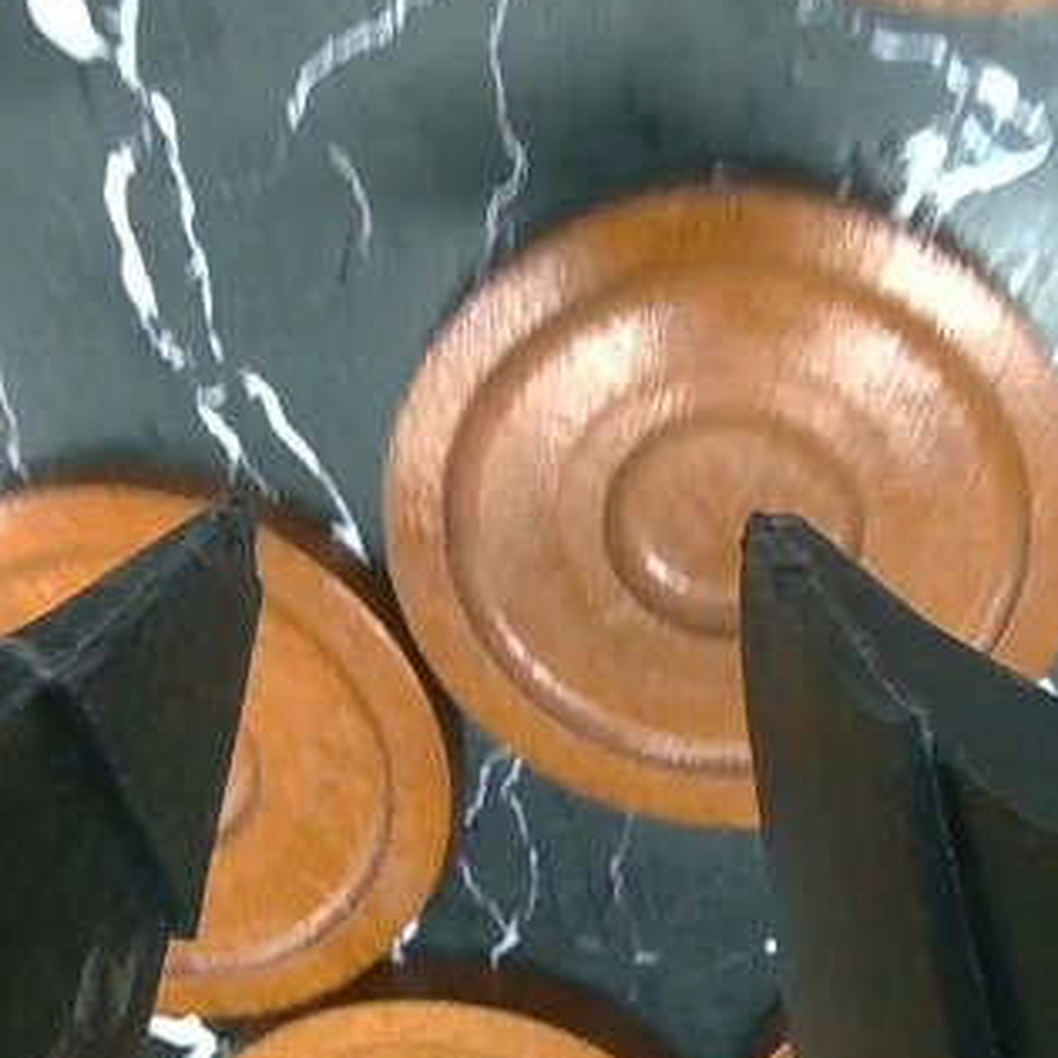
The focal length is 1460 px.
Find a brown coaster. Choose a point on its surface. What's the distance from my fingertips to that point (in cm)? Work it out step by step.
Where the fingertips would meet: pixel (486, 543), depth ≈ 14.9 cm
Brown coaster: pixel (733, 354), depth ≈ 21.7 cm
Forward = object depth - fingertip depth = 21.7 - 14.9 = 6.8 cm
Right of the fingertips ≈ 3.3 cm
Down from the fingertips ≈ -2.0 cm
Straight-line distance = √(forward² + right² + down²) = √(6.8² + 3.3² + (-2.0)²) = 7.8 cm
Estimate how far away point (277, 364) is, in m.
0.237
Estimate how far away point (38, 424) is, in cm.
24.6
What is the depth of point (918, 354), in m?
0.214
